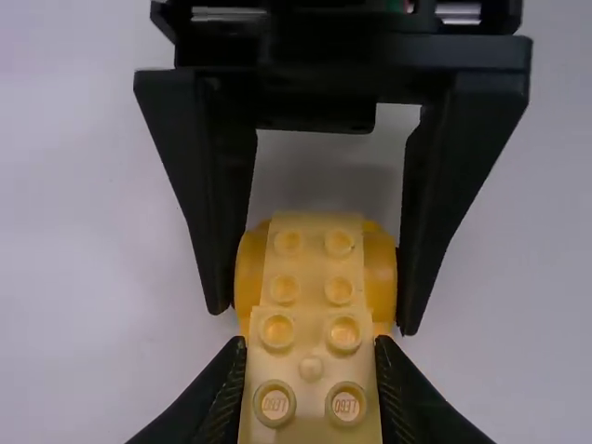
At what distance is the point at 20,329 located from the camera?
153 mm

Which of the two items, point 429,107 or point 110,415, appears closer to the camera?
point 429,107

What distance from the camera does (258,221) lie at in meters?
0.17

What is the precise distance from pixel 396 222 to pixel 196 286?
0.09m

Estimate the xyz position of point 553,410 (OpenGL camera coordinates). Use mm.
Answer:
(92, -67, -125)

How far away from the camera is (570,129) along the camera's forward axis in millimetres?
183

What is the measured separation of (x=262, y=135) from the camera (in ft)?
0.63

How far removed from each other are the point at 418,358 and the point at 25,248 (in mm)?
181

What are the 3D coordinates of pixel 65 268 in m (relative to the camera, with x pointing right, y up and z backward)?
(-0.104, -0.021, -0.165)

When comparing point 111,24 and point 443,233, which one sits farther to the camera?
point 111,24

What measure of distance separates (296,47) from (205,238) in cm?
6.1

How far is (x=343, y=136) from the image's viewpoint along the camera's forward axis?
189 mm

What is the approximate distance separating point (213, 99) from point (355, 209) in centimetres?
8.6

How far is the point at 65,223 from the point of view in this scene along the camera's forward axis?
17.6 centimetres

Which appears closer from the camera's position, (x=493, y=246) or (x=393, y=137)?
(x=493, y=246)

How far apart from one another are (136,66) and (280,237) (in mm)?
176

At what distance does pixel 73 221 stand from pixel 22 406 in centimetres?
8.0

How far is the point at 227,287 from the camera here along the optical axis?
0.408ft

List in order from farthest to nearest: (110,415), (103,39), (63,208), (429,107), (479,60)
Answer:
(103,39), (63,208), (110,415), (429,107), (479,60)

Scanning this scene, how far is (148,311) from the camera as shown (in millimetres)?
153

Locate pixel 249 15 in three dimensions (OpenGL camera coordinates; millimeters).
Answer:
(-12, 55, -97)

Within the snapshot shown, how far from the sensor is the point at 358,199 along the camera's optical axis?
0.17 meters

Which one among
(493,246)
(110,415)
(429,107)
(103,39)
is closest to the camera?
(429,107)
